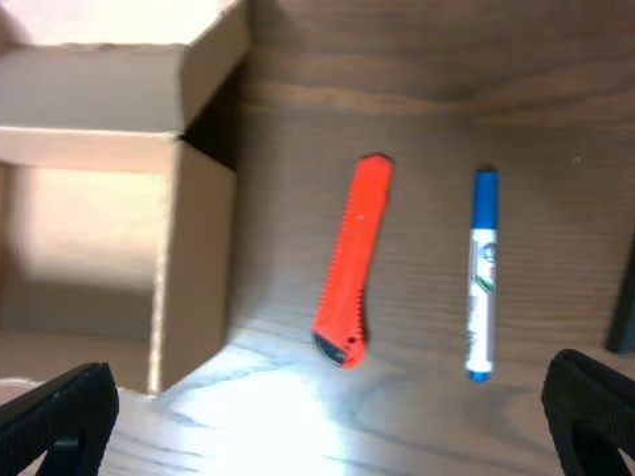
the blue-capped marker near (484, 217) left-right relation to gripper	right
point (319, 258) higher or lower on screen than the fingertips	higher
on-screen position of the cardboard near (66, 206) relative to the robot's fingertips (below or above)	above
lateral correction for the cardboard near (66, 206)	left
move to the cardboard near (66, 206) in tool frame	19.8 centimetres left, 4.7 centimetres down and 24.0 centimetres forward
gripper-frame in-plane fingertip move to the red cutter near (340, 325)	1.4 centimetres right and 10.5 centimetres down
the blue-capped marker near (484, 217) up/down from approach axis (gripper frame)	3.6 centimetres down
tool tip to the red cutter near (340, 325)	19.9 centimetres
